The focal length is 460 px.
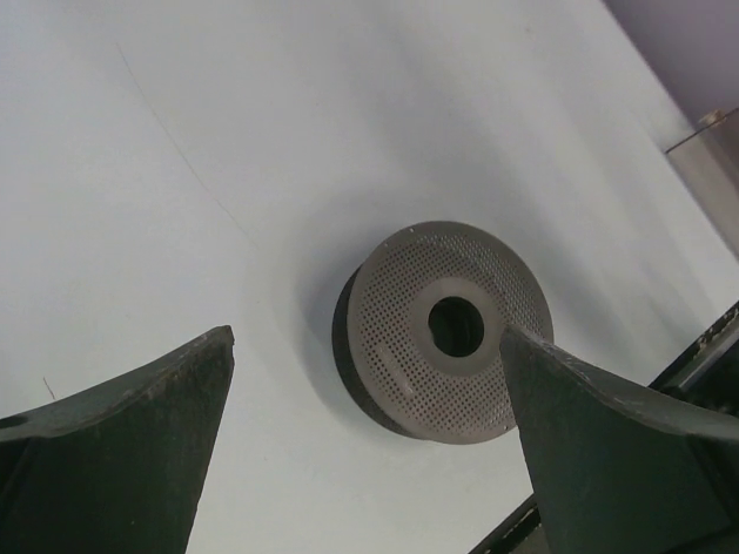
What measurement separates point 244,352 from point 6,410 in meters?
0.18

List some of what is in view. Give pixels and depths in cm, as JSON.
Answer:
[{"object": "spool", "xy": [444, 330], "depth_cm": 47.2}]

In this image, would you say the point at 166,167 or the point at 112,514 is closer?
the point at 112,514

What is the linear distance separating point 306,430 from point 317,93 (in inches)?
13.87

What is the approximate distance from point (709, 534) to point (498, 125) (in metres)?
0.56

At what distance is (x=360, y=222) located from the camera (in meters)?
0.47

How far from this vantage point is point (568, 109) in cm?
60.7

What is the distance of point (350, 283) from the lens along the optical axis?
1.436ft

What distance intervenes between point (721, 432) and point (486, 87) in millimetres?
585

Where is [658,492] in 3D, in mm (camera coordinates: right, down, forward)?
(44, 33, 68)

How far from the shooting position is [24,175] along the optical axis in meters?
0.39

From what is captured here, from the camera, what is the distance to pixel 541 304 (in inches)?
16.97

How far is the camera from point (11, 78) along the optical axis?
0.41 metres

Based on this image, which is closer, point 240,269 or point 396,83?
point 240,269

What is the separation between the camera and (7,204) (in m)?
0.38

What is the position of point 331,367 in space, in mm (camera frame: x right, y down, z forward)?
(-35, 84, 426)

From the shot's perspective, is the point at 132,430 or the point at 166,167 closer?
the point at 132,430

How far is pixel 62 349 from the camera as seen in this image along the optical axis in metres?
0.37
